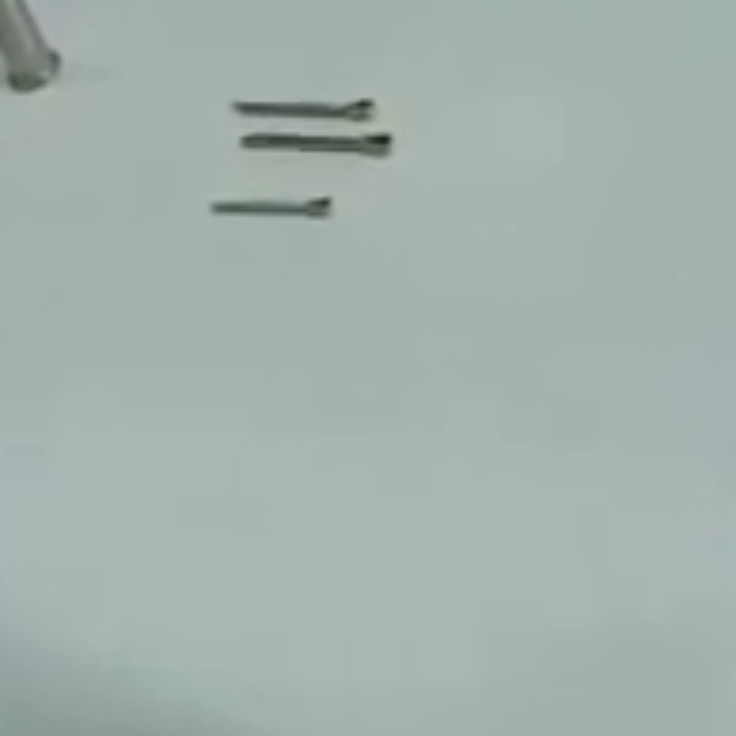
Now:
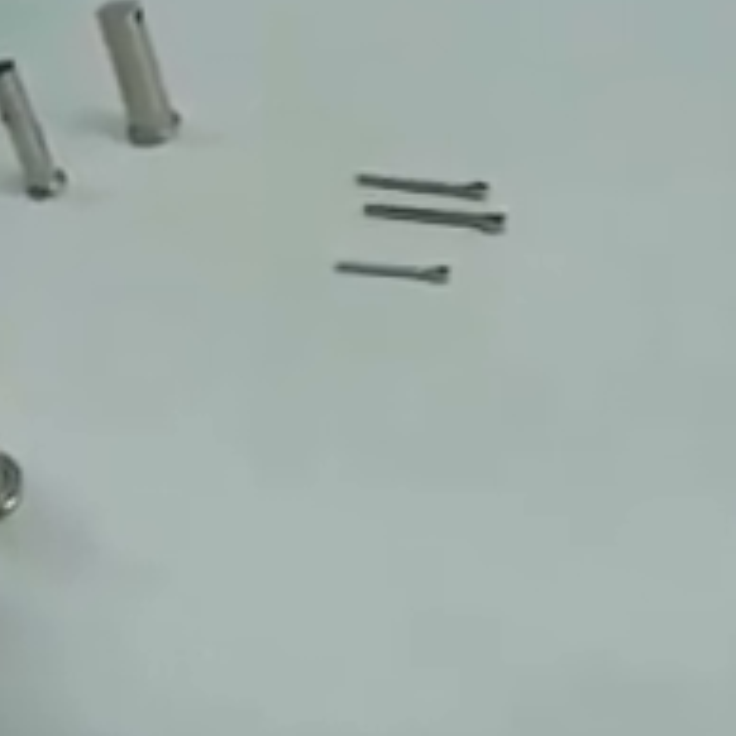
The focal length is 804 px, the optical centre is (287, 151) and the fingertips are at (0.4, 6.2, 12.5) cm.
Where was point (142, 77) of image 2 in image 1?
[12, 22]
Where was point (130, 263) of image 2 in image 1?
[10, 223]
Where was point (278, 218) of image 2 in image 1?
[159, 158]
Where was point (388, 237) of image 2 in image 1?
[269, 169]
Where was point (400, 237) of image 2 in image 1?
[281, 168]
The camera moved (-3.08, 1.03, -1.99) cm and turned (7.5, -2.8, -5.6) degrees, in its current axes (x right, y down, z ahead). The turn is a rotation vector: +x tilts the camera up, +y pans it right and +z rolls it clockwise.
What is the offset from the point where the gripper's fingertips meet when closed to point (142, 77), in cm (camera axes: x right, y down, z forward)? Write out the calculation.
Match in image 1: (12, 22)
Lens distortion: too large to triangulate
Depth by eye ≈ 34.5 cm
Right of the camera = (x − centre x) × depth ÷ focal length = (142 − 287) × 34.5 ÷ 804 = -6.2 cm
Down from the camera = (y − centre y) × depth ÷ focal length = (77 − 151) × 34.5 ÷ 804 = -3.2 cm
Offset = (right, down, depth) − fingertips = (-6.2, -3.2, 34.5) − (0.4, 6.2, 12.5) = (-6.6, -9.4, 22.0) cm
Would the fingertips close on that exact spot? no
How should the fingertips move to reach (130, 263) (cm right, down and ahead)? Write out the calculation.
Match in image 1: (10, 223)
Lens distortion: too large to triangulate
Depth by eye ≈ 29.7 cm
Right of the camera = (x − centre x) × depth ÷ focal length = (130 − 287) × 29.7 ÷ 804 = -5.8 cm
Down from the camera = (y − centre y) × depth ÷ focal length = (263 − 151) × 29.7 ÷ 804 = 4.1 cm
Offset = (right, down, depth) − fingertips = (-5.8, 4.1, 29.7) − (0.4, 6.2, 12.5) = (-6.2, -2.1, 17.2) cm
Would the fingertips close on that exact spot? no
